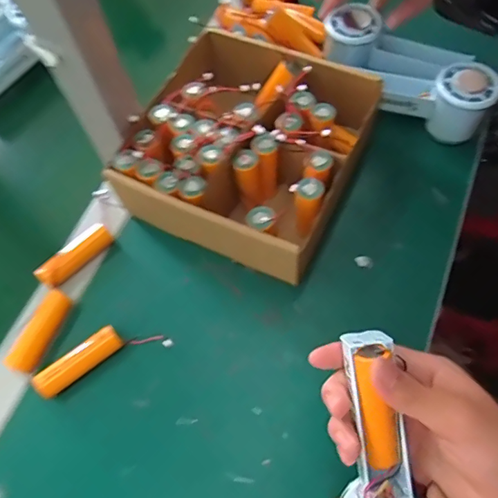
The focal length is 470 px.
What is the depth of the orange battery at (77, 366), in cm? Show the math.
Endpoints: (36, 392), (117, 334)
True size ~ 8.2 cm
Size in pixels = sqrt((117 - 36)**2 + (392 - 334)**2) = 100 px
Depth = focal length * true size / size in pixels = 470 * 8.2 / 100 = 38.5 cm
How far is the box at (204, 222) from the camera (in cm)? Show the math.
Endpoints: (285, 48), (195, 244)
True size ~ 19.7 cm
Size in pixels = sqrt((285 - 195)**2 + (244 - 48)**2) = 216 px
Depth = focal length * true size / size in pixels = 470 * 19.7 / 216 = 42.9 cm
